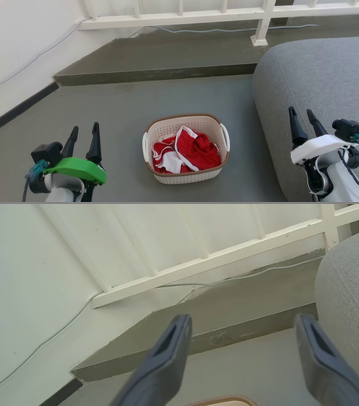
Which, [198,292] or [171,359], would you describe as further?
[198,292]

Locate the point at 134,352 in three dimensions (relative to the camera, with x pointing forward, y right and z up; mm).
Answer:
(966, -152, -168)

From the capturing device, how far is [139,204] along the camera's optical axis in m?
1.042

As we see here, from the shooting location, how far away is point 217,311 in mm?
925

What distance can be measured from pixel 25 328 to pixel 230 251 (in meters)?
0.717

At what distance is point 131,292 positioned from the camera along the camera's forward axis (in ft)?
3.226

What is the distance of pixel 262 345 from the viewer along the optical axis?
0.774 m

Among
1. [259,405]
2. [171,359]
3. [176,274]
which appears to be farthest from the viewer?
[176,274]

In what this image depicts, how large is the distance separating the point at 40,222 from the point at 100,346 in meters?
0.483

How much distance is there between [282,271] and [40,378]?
3.133 feet

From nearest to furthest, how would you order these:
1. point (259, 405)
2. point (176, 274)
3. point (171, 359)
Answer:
point (171, 359) → point (259, 405) → point (176, 274)

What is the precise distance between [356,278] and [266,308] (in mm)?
466

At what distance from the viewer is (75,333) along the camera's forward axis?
103.8 centimetres

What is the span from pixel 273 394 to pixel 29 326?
81.1cm

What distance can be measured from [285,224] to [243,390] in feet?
2.171

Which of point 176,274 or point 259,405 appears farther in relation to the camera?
point 176,274

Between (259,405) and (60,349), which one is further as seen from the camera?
(60,349)

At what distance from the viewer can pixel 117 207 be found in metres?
0.952

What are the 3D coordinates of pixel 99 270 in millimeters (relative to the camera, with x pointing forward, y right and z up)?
(1009, -280, 126)

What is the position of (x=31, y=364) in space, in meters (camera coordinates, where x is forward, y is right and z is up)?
(0.993, -0.495, -0.202)

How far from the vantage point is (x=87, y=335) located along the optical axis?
1063mm

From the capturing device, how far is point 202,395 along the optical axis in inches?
29.15

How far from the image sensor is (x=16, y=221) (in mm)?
884
